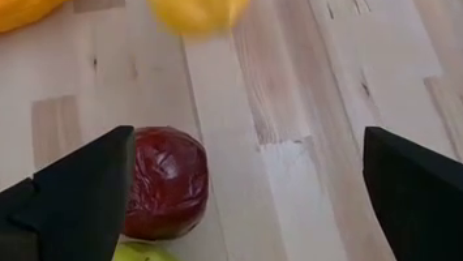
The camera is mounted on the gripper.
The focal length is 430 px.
- Which horizontal direction in the frame should the gripper slide to line up with the red fruit seen at [170, 188]?
A: right B: left
- B: left
- Which vertical direction in the image takes the gripper away from the red fruit seen at [170, 188], down or up?
A: down B: up
- B: up
